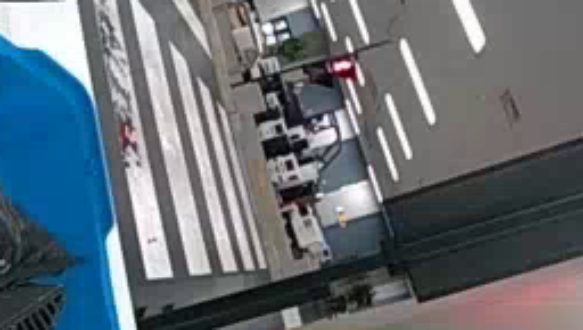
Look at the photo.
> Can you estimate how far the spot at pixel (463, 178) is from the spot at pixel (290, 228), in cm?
Somewhere around 805.6 centimeters.
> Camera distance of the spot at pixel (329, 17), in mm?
8217 millimeters or so.
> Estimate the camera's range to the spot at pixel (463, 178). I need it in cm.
Its depth is about 168.8 centimeters.
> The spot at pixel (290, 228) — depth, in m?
Around 9.635 meters.
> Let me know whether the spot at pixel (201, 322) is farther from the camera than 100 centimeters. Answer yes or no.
yes
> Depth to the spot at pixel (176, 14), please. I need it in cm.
That's 530.0 centimeters.
